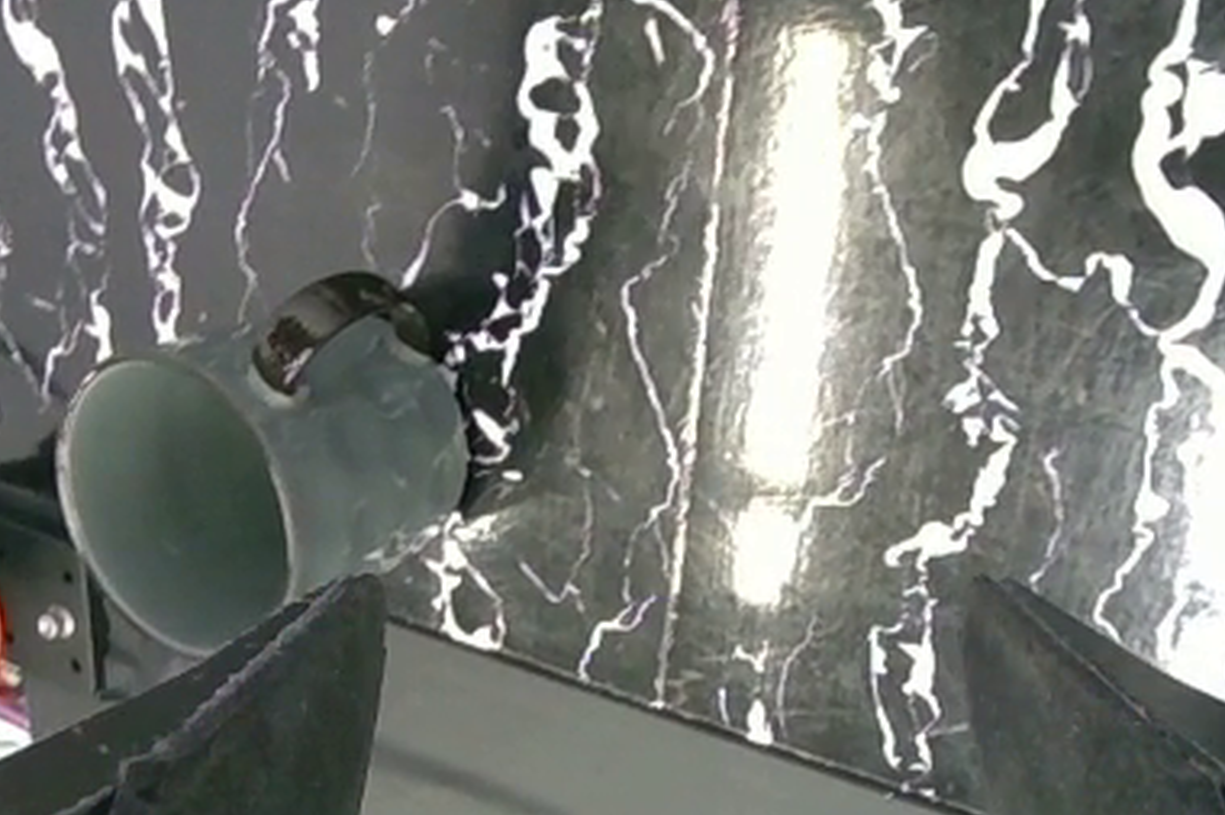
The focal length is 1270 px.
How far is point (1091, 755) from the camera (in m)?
0.101
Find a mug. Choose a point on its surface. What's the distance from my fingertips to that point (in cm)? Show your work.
Where the fingertips would meet: pixel (668, 600), depth ~ 14.9 cm
Mug: pixel (188, 517), depth ~ 37.9 cm
Forward = object depth - fingertip depth = 37.9 - 14.9 = 23.0 cm
Right of the fingertips ~ -14.7 cm
Down from the fingertips ~ 0.5 cm
Straight-line distance = sqrt(forward**2 + right**2 + down**2) = sqrt(23.0**2 + (-14.7)**2 + 0.5**2) = 27.3 cm
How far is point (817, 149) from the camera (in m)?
0.328
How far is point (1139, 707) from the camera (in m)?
0.098
